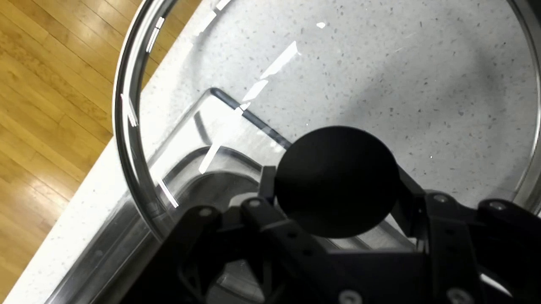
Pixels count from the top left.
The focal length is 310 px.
Is pixel (53, 52) nearer the camera than pixel (343, 129), or is it the reverse? Tell me briefly.

Closer: pixel (343, 129)

Is pixel (400, 118) nearer the camera than pixel (16, 265), or is it the reverse? Tell me briefly.

Closer: pixel (400, 118)

Pixel (252, 121) is how far from the camera? Use mm. Answer in a sentence.

Its depth is about 262 millimeters.

